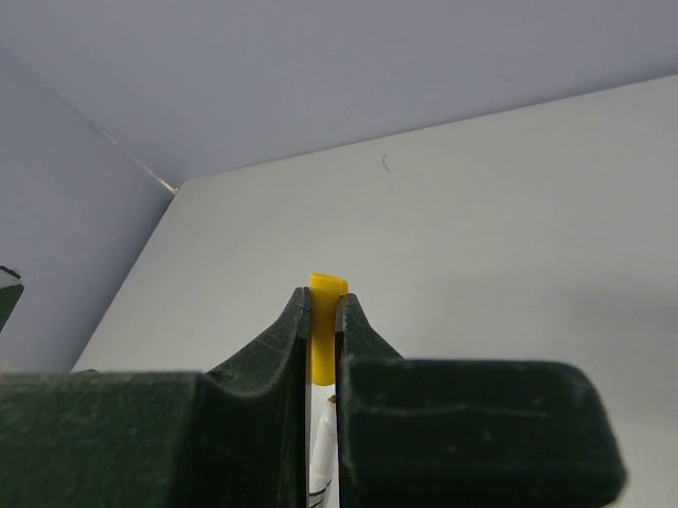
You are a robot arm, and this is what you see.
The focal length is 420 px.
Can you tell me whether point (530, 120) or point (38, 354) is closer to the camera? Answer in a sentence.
For point (530, 120) versus point (38, 354), closer to the camera is point (530, 120).
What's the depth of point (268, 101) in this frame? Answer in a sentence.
The photo places point (268, 101) at a depth of 641 millimeters.
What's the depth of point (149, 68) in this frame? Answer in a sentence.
The z-distance from the camera to point (149, 68) is 643 millimeters.
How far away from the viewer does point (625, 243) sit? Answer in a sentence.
Looking through the camera, point (625, 243) is about 373 millimeters away.
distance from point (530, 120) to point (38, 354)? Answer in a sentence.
The estimated distance from point (38, 354) to point (530, 120) is 824 millimeters.
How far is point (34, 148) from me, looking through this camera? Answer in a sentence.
In camera coordinates, point (34, 148) has a depth of 698 millimeters.
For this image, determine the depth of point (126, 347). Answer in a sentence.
The scene depth at point (126, 347) is 633 millimeters.
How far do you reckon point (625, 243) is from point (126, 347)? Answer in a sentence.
The straight-line distance between point (625, 243) and point (126, 347) is 663 millimeters.
